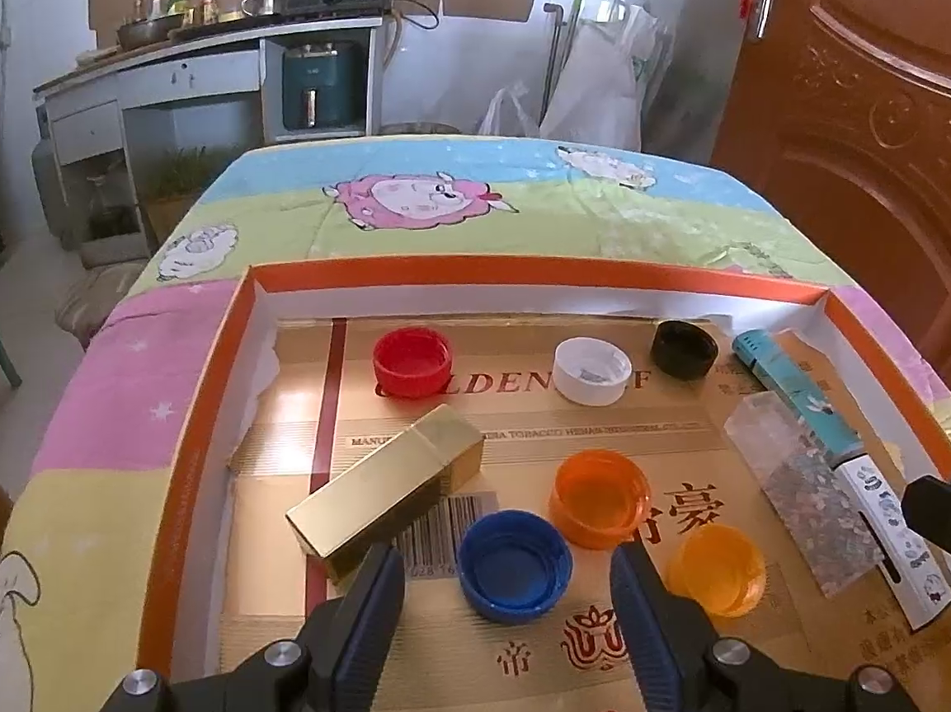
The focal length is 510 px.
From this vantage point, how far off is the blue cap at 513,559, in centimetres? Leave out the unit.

13.6

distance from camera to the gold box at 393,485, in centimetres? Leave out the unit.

13.5

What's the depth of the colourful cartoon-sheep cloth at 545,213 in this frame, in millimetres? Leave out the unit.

323

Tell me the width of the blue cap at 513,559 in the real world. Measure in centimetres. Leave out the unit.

3.0

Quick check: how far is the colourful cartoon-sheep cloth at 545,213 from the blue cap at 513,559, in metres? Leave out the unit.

0.260

